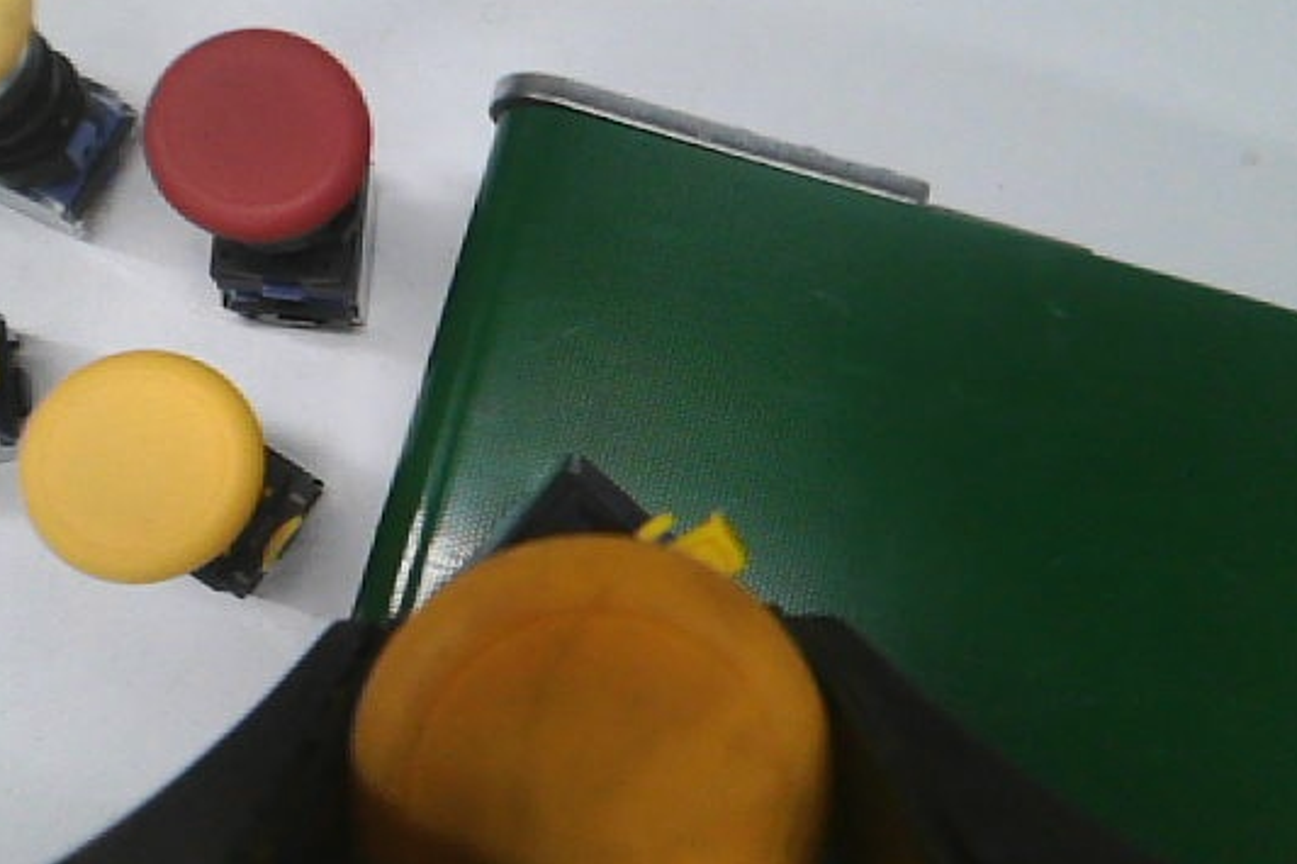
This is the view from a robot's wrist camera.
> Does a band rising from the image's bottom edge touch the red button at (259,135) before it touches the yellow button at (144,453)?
no
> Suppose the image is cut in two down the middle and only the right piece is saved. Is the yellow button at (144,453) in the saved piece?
no
